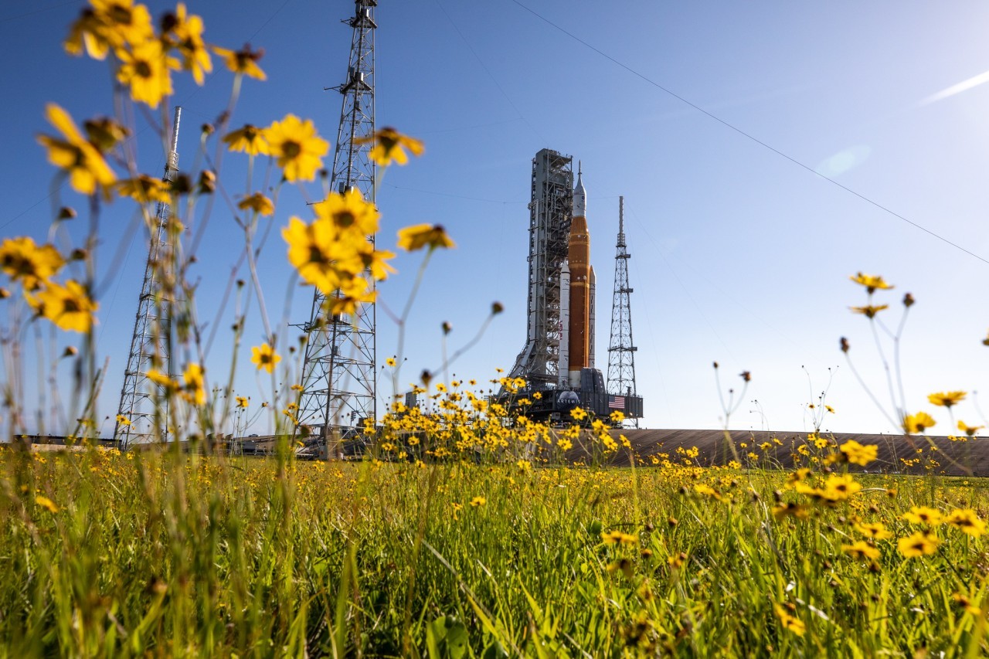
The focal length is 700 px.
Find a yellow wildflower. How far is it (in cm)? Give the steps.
Location: (75, 154)
Endpoints: (45, 106), (104, 189)
Size in pixels = √((104 - 45)² + (189 - 106)²) = 102 px
True size ≈ 4.3 cm
Distance from the camera = focal length × true size / size in pixels = 700 × 4.3 / 102 = 29.5 cm
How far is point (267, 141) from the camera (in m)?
0.310
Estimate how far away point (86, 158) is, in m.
0.296
